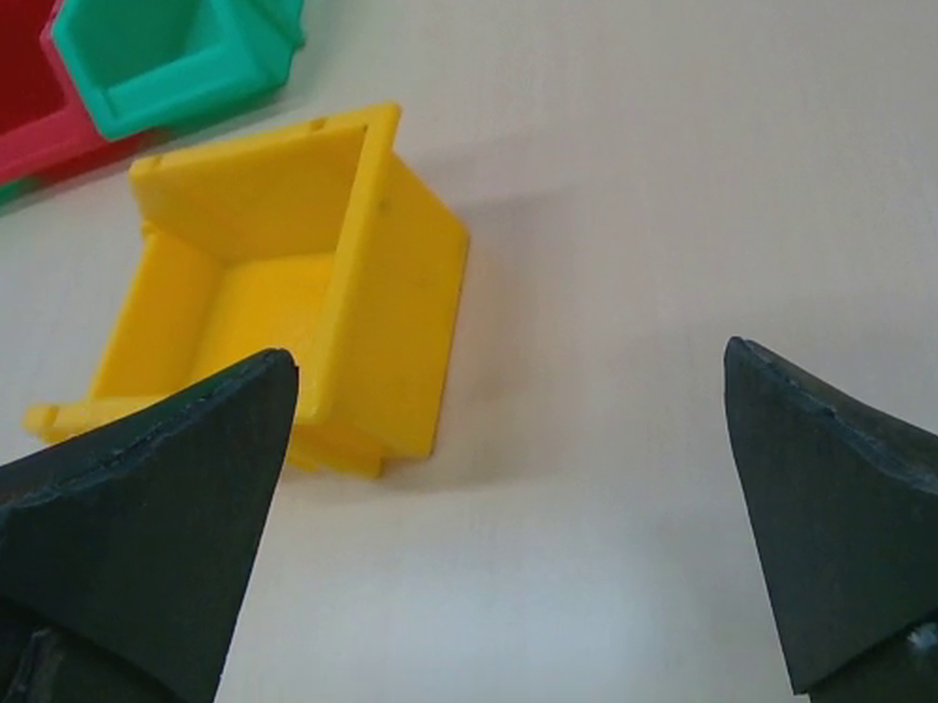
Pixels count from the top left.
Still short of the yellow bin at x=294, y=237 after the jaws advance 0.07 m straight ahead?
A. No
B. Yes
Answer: B. Yes
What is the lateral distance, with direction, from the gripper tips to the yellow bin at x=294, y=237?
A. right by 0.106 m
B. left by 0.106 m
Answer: B. left by 0.106 m
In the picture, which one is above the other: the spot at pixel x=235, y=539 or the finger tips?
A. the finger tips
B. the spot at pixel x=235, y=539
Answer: A. the finger tips
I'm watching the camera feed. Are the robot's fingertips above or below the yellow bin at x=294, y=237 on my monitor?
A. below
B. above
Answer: A. below
